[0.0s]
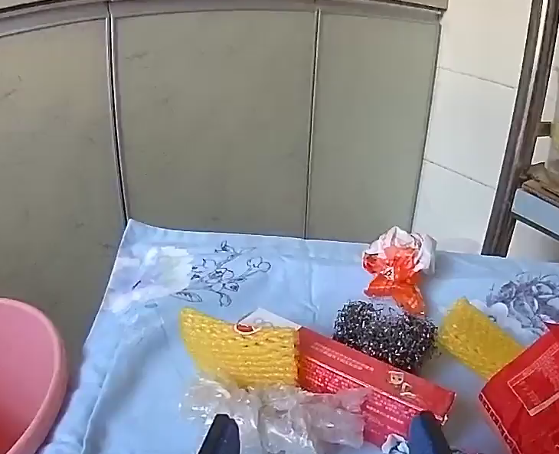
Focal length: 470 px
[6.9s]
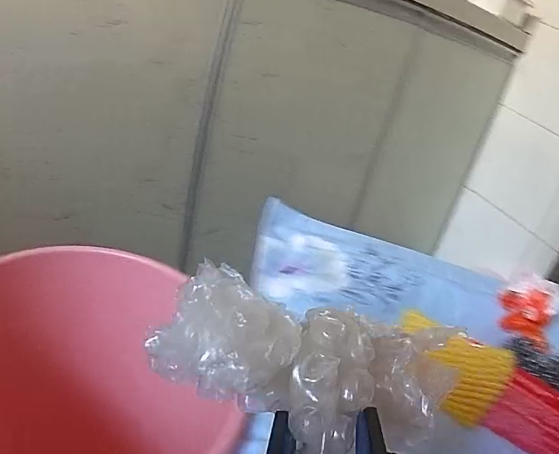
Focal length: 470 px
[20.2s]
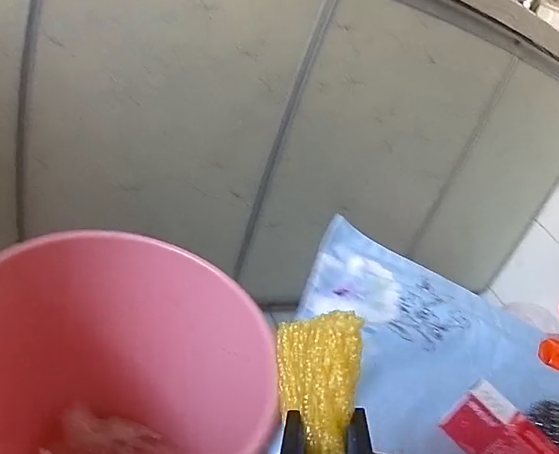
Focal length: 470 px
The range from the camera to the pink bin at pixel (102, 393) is 41 centimetres.
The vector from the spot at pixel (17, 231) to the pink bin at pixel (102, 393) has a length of 39 centimetres.
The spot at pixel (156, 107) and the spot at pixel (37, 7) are 23 centimetres apart.
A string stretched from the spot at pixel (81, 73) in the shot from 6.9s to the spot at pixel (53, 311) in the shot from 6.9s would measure 38 centimetres.
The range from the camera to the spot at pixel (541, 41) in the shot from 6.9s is 98 centimetres.
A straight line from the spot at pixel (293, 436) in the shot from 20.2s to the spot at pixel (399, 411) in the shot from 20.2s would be 22 centimetres long.
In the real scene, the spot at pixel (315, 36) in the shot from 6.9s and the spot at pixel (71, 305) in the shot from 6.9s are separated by 59 centimetres, point to point.
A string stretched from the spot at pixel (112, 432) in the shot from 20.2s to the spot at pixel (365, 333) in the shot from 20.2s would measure 26 centimetres.
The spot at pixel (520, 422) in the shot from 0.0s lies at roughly 20 centimetres from the camera.
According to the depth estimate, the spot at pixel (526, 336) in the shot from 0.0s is 34 centimetres from the camera.
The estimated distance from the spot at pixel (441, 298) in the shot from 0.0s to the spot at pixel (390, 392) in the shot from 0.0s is 16 centimetres.
